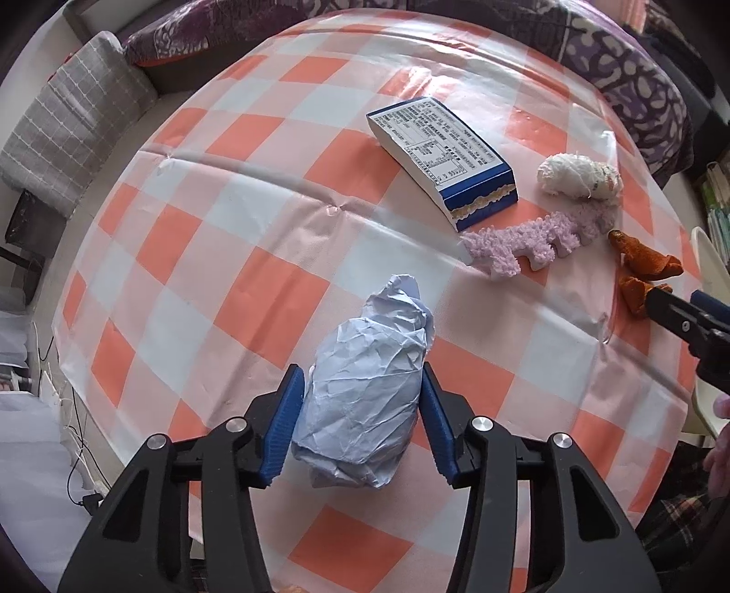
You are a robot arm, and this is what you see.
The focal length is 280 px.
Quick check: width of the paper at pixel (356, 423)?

Approx. 4.2 centimetres.

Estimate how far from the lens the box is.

Approx. 14.3 centimetres.

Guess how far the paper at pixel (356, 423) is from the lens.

Approx. 9.2 centimetres.

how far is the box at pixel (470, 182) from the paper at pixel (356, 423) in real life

Approx. 13.9 centimetres.

